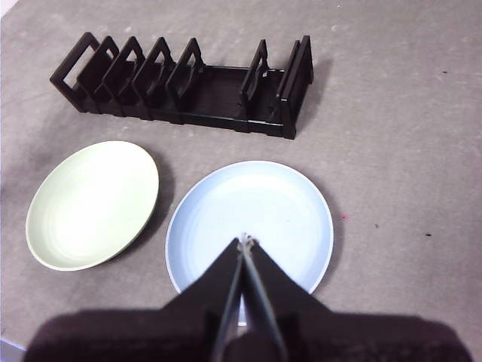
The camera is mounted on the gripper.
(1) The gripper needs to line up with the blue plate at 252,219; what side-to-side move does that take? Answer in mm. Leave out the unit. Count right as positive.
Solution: 8
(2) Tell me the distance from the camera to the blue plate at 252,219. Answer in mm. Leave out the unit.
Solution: 432
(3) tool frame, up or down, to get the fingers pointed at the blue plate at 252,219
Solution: down
